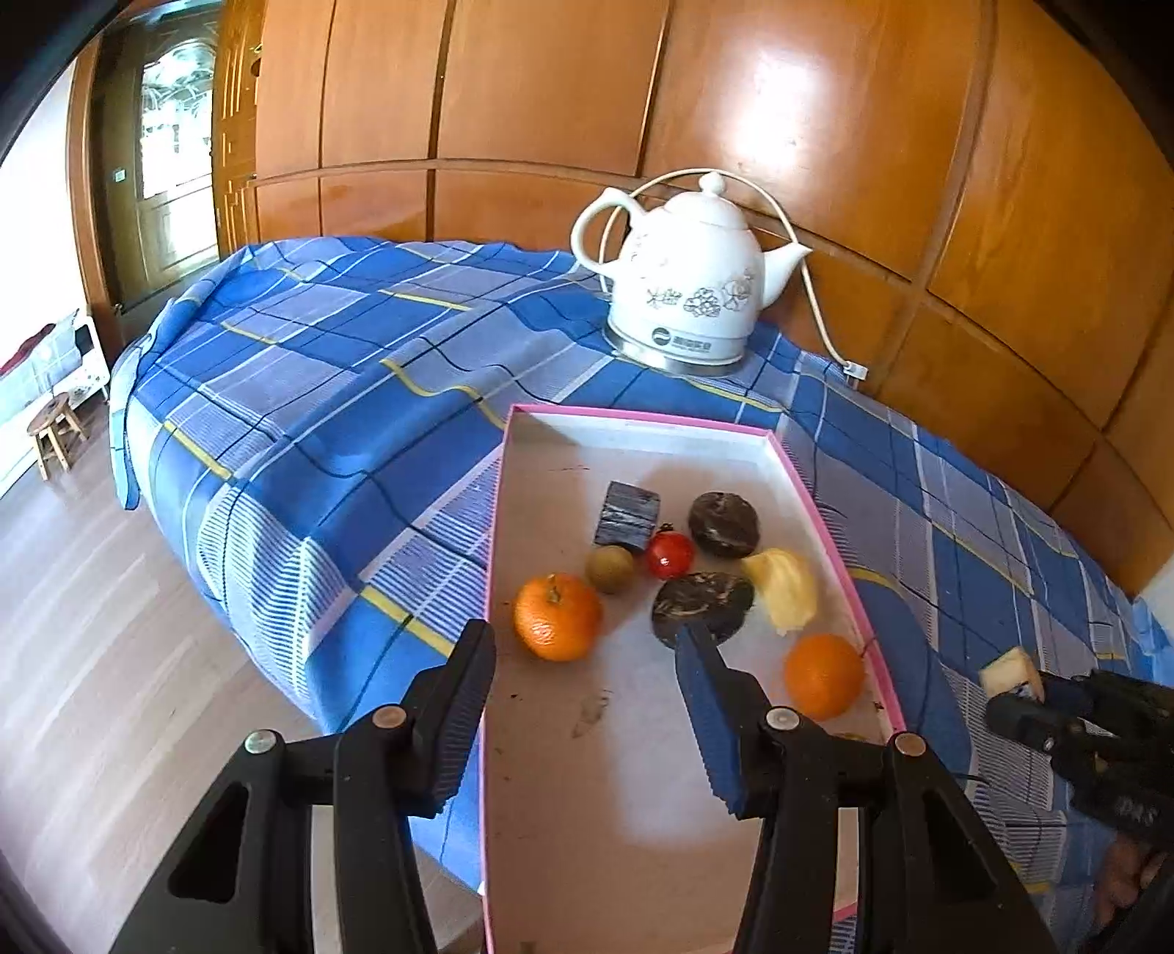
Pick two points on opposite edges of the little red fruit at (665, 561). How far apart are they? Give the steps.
Real size ~ 2.6 cm
Edge pixels: (655, 577), (683, 534)
Apparent size = sqrt((683 - 655)**2 + (577 - 534)**2) = 51 px
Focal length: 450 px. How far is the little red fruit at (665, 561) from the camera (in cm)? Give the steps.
Depth = focal length * real size / apparent size = 450 * 2.6 / 51 = 22.9 cm
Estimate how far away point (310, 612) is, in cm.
18.7
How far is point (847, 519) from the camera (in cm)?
27.4
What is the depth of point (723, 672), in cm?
9.3
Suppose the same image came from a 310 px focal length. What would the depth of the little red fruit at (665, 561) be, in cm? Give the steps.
Depth = focal length * real size / apparent size = 310 * 2.6 / 51 = 15.8 cm
